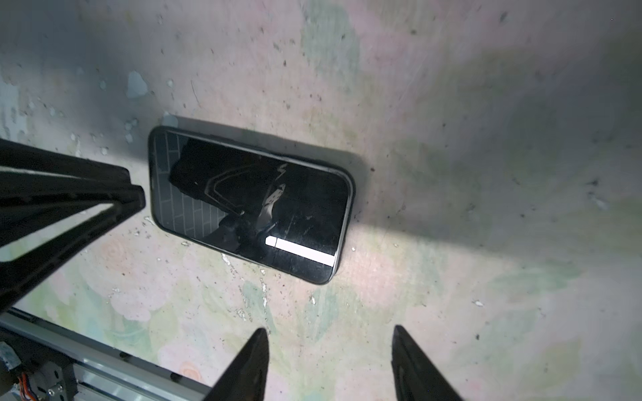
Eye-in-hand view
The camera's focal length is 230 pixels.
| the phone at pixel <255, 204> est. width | 7.8 cm |
